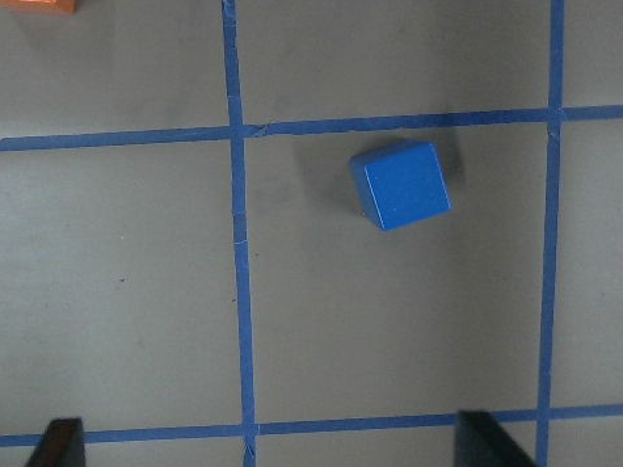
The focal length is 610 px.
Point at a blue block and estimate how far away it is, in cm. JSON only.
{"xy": [399, 181], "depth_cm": 41.0}
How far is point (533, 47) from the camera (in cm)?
44.7
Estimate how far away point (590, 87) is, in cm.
45.1
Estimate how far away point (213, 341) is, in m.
0.48
